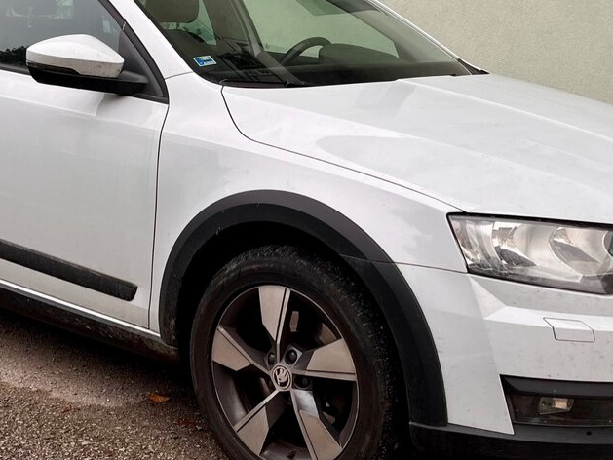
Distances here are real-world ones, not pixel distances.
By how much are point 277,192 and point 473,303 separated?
2.04 ft

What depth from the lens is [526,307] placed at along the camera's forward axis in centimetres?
239

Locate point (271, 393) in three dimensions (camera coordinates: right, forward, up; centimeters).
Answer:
(-10, 283, -47)

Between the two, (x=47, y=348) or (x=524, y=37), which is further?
(x=524, y=37)

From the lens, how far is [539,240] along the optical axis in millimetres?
2417

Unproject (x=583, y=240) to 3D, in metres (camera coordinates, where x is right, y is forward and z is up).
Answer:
(0.68, 2.43, -0.02)

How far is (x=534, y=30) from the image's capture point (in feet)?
22.1

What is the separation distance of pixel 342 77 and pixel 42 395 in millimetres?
1571

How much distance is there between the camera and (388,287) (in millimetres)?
2484

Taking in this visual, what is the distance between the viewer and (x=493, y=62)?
6.94m

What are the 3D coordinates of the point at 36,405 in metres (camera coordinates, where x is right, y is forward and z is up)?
(-0.95, 3.43, -0.62)

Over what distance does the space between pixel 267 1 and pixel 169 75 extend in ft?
2.61

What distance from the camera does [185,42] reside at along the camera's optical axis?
313 centimetres

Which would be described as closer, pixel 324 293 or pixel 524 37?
pixel 324 293

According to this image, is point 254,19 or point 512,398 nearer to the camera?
point 512,398

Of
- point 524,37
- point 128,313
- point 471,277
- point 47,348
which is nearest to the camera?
point 471,277

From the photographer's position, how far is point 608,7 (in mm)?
6407

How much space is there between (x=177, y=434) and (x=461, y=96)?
145 cm

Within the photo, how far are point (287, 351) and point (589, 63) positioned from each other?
177 inches

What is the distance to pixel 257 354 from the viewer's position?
283 centimetres

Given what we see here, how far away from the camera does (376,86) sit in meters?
3.17

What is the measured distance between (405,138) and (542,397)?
30.0 inches

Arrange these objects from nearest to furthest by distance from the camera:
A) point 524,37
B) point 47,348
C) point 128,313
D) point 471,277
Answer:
point 471,277 < point 128,313 < point 47,348 < point 524,37
